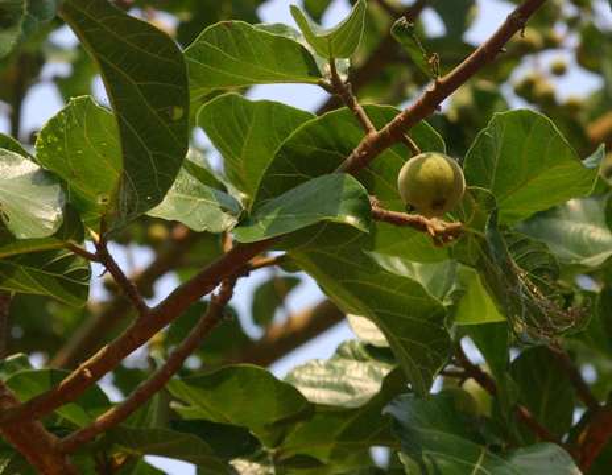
Depth of the leaf at (376, 177) from the viewer? 1003 millimeters
Depth of the spot at (71, 165) from the viewer? 992 millimeters
Depth of the brown branch at (157, 376) from the viewer? 1011 millimeters
Depth of the unripe fig at (431, 184) from the viewer? 919 millimeters
